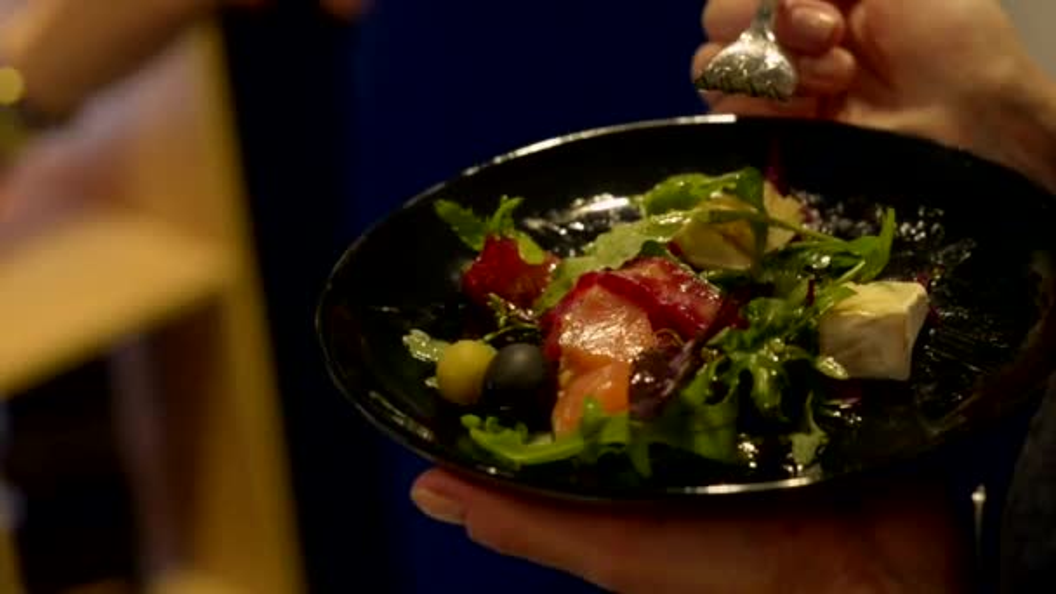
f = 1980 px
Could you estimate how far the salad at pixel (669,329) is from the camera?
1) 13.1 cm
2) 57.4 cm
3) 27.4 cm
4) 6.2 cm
2
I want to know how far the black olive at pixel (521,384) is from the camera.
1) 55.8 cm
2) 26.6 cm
1
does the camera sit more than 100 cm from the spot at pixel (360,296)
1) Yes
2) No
2
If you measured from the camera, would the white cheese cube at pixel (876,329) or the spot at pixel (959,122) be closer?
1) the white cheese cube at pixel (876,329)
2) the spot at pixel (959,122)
1
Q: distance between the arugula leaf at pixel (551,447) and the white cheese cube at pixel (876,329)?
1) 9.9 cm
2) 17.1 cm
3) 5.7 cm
1
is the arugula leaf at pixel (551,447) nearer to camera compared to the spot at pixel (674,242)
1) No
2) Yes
2
